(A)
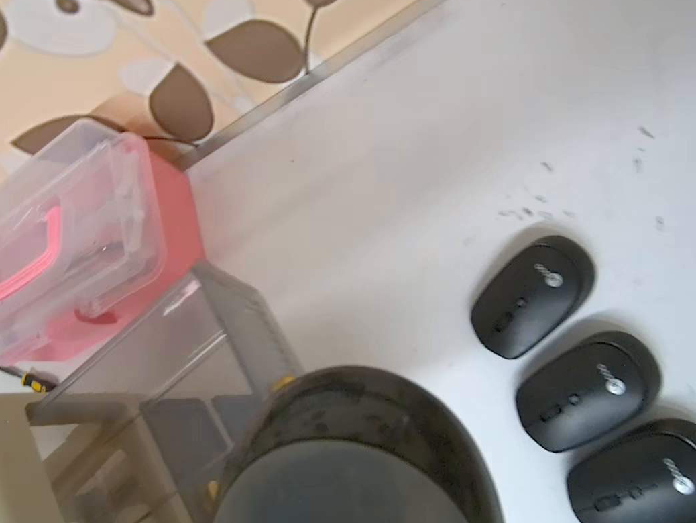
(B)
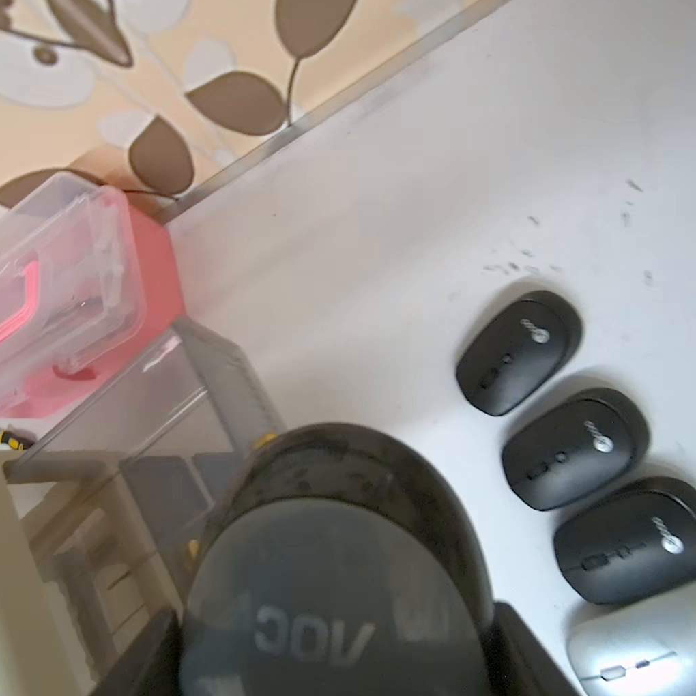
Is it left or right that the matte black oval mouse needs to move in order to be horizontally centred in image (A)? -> left
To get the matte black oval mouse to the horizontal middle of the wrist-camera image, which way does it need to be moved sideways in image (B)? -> left
